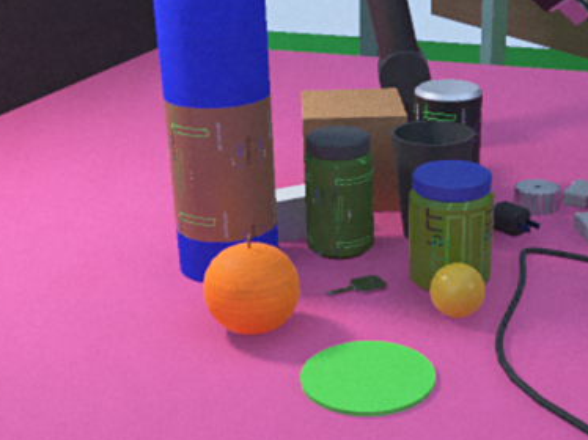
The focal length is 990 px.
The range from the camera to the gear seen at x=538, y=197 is 95.6 cm.
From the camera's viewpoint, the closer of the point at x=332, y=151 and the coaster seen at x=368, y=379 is the coaster seen at x=368, y=379.
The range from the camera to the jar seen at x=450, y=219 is 77.9 cm.
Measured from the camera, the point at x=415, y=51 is 111.3 cm away.
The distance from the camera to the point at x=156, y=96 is 141.8 cm.
